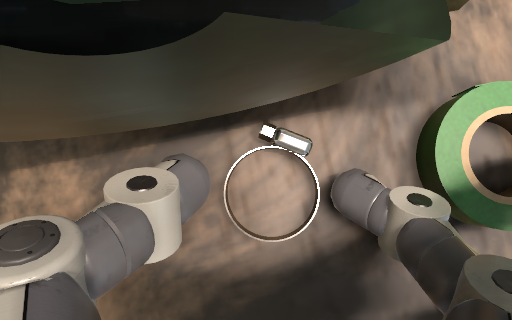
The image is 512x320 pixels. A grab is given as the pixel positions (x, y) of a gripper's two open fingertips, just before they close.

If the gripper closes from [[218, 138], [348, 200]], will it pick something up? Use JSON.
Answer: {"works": true}

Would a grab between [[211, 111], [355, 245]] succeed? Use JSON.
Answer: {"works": true}

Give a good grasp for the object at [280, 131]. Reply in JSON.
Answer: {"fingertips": [[270, 100], [279, 265]]}

